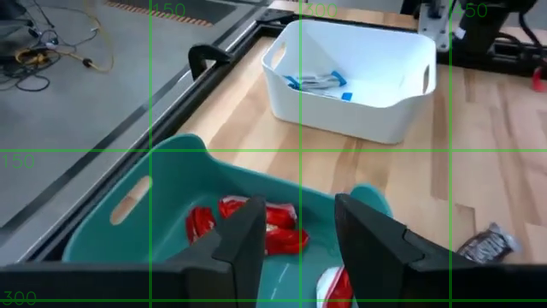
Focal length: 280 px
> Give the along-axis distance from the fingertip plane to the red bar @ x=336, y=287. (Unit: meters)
0.069 metres
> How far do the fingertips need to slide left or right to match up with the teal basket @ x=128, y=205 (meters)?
0.137 metres to the left
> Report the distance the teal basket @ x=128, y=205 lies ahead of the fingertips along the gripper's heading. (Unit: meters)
0.111 metres
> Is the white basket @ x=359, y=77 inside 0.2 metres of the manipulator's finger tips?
no
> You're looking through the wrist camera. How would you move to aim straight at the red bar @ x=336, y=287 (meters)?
0.036 metres to the right, 0.112 metres down
